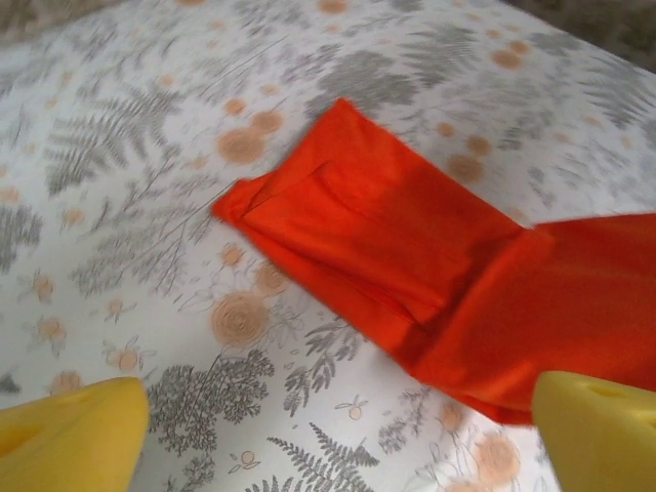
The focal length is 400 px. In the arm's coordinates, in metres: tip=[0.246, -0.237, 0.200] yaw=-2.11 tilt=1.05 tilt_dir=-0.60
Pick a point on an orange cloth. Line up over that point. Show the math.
Orange cloth: pixel (482, 302)
Spot straight below the gripper: (307, 467)
Error right in the picture ≈ 0.122 m
Error up in the picture ≈ 0.102 m
Picture right, in the arm's axes = (cos(yaw), sin(yaw)) = (cos(-2.11), sin(-2.11)) = (-0.513, -0.858)
Picture up, in the arm's axes = (-sin(yaw), cos(yaw)) = (0.858, -0.513)
Move = error right × picture right + error up × picture up = 0.122 × (-0.513, -0.858) + 0.102 × (0.858, -0.513) = (0.025, -0.157) m
Target = tip + move = (0.246, -0.237) + (0.025, -0.157) = (0.271, -0.394) m
Length of the move = √(0.025² + (-0.157)²) = 0.159 m
Lined up before moving (within 0.02 m)? 0.159 ≥ 0.02, so no
